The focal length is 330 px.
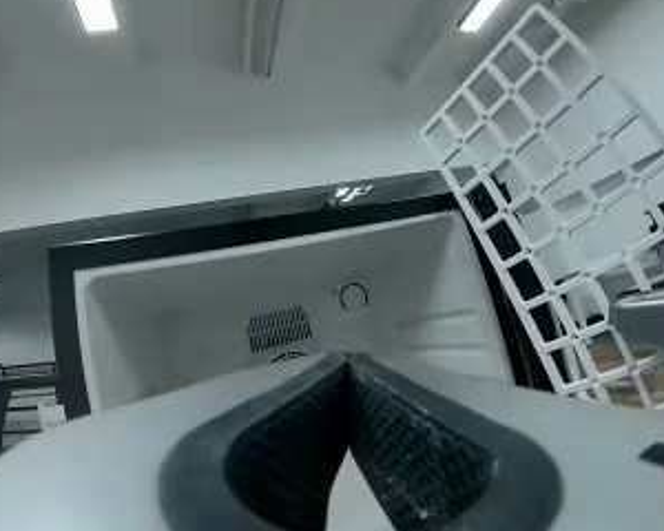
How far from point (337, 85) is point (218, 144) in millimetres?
1400

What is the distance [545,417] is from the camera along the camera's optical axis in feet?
0.22

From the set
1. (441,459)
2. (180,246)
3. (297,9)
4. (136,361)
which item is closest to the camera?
(441,459)

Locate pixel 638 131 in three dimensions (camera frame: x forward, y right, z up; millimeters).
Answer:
(2164, 2771, 1069)

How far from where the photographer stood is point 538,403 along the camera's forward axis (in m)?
0.07

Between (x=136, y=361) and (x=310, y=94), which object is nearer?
(x=136, y=361)

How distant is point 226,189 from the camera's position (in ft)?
8.96

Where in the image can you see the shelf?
[558,182]

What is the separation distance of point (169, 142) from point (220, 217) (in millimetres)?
1156

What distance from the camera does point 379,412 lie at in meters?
0.10

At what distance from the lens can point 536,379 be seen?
31.5 cm

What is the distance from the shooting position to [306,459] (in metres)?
0.09

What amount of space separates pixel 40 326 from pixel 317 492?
423.4 cm

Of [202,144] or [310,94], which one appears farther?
[310,94]

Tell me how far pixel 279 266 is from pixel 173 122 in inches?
114.08

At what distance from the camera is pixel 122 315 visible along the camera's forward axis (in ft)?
0.96

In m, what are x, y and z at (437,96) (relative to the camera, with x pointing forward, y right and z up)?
(3.473, 1.256, 1.972)

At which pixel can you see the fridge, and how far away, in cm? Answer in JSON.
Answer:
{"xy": [273, 295], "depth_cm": 47.9}

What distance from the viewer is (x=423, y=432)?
0.259ft
